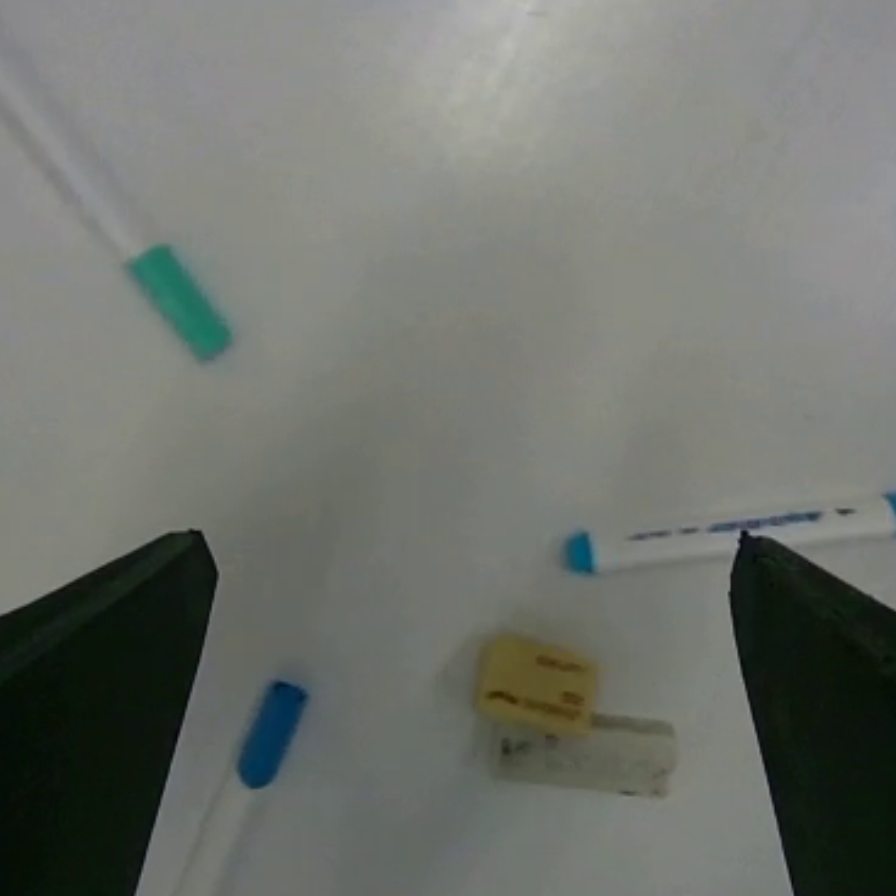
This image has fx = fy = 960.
teleop check: sideways distance from claw to the tan block at [534, 682]?
right by 1.5 centimeters
teleop check: sideways distance from claw to the white block at [583, 756]?
right by 3.0 centimeters
How far does the tan block at [534, 682] lie from the point of view of this shot?
26.8 centimeters
